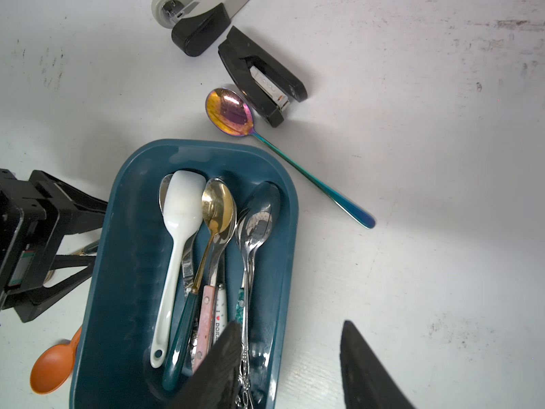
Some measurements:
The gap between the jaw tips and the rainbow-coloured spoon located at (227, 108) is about 21 cm.
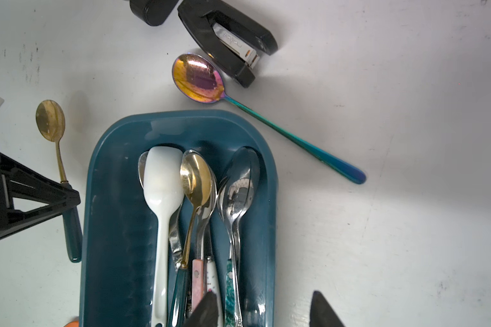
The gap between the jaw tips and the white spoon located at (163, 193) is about 15 cm.
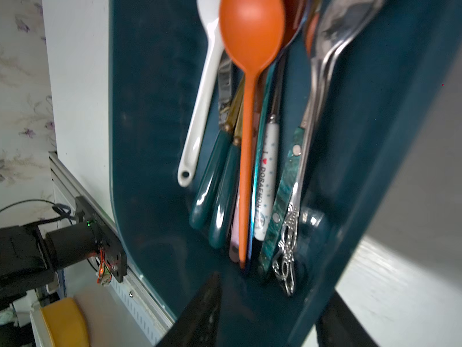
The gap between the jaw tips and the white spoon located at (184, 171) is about 12 cm.
